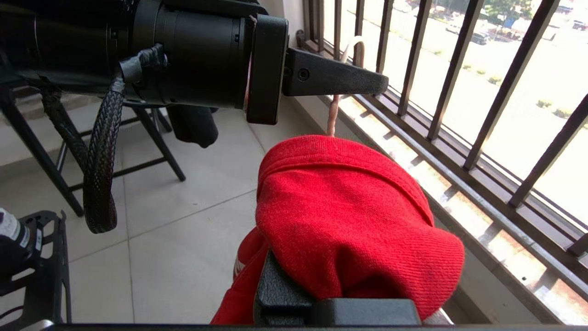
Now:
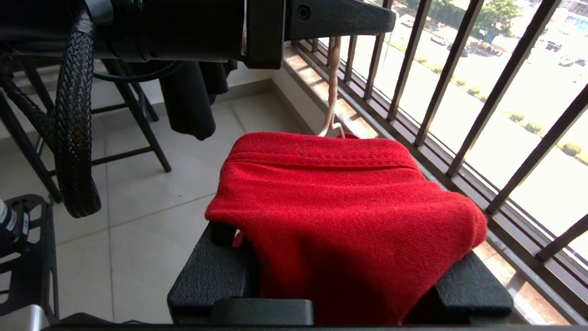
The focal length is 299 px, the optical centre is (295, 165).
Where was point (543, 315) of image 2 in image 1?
[580, 314]
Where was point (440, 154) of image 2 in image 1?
[455, 146]
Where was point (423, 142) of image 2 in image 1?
[437, 135]
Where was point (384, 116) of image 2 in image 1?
[394, 111]
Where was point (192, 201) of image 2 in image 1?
[207, 209]
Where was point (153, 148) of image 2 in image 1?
[166, 159]
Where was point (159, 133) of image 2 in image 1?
[171, 144]
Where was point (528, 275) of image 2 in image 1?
[561, 271]
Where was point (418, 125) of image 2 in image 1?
[430, 117]
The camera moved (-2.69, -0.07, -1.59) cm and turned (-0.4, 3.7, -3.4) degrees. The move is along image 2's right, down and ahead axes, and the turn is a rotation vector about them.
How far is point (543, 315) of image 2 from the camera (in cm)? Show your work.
In image 1: (580, 314)
Lens distortion: small
Corrected for the turn = (580, 314) rotated by (0.4, -3.7, 3.4) degrees = (536, 318)
Shift in x = 536 − 543 = -7 px, too small to triangulate
Estimated depth ≈ 59.2 cm
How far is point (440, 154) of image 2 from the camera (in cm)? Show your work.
In image 1: (455, 146)
Lens distortion: small
Corrected for the turn = (455, 146) rotated by (0.4, -3.7, 3.4) degrees = (432, 153)
Shift in x = 432 − 440 = -8 px, too small to triangulate
Estimated depth ≈ 82.6 cm
